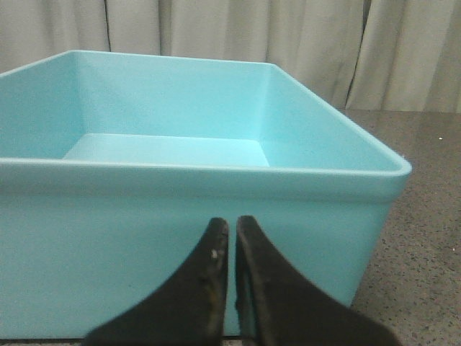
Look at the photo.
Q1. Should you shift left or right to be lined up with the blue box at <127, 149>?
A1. left

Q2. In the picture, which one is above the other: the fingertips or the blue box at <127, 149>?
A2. the blue box at <127, 149>

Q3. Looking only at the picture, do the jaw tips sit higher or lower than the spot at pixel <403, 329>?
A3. higher

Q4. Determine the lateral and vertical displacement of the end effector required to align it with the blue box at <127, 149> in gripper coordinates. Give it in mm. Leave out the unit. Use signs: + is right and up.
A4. (-116, -63)

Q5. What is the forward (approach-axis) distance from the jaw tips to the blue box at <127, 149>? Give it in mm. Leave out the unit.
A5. 296

